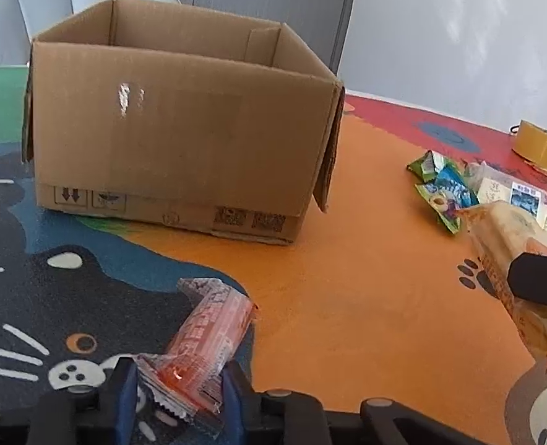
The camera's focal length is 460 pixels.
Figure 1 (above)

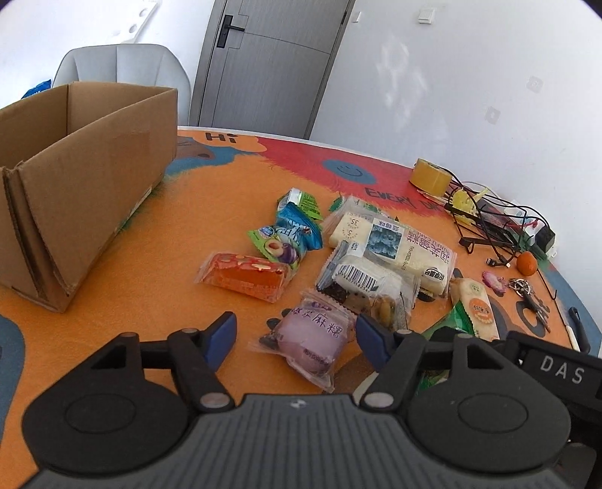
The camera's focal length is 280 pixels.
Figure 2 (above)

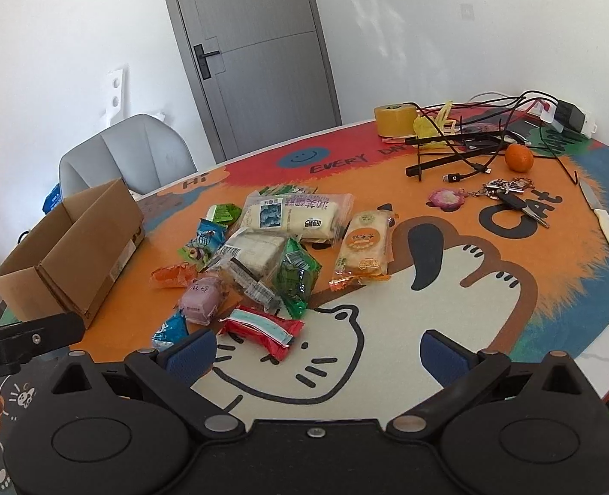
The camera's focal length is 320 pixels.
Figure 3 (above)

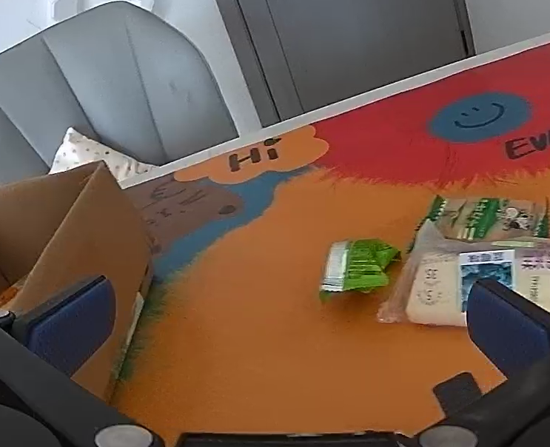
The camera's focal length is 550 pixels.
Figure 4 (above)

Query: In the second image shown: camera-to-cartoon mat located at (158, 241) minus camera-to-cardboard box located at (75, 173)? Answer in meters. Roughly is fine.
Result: Roughly 0.09 metres farther from the camera.
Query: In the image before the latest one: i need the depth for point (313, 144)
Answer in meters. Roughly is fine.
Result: Close to 0.59 metres.
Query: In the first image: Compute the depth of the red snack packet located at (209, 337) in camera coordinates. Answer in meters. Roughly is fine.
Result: Depth: 0.15 metres.
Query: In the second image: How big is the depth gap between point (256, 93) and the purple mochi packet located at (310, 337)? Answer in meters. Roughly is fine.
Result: 1.47 metres more distance.
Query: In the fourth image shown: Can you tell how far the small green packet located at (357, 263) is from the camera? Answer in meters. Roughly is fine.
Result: Around 0.31 metres.
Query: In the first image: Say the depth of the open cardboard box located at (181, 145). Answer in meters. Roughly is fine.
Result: 0.22 metres or so.
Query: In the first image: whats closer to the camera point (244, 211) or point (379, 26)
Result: That's point (244, 211).
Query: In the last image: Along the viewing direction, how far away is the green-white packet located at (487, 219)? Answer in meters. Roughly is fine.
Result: Roughly 0.31 metres from the viewpoint.
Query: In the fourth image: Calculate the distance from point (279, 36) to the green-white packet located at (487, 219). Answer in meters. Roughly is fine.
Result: Approximately 1.70 metres.
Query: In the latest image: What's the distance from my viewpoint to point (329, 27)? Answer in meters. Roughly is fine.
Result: I'd estimate 1.87 metres.
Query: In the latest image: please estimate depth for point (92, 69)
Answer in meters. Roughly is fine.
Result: Approximately 0.95 metres.
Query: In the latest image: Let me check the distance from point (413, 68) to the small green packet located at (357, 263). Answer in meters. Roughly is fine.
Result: They're about 1.83 metres apart.
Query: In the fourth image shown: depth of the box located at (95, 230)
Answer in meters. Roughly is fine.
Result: About 0.33 metres from the camera.
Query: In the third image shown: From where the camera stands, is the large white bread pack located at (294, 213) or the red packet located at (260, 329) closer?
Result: The red packet is closer to the camera.
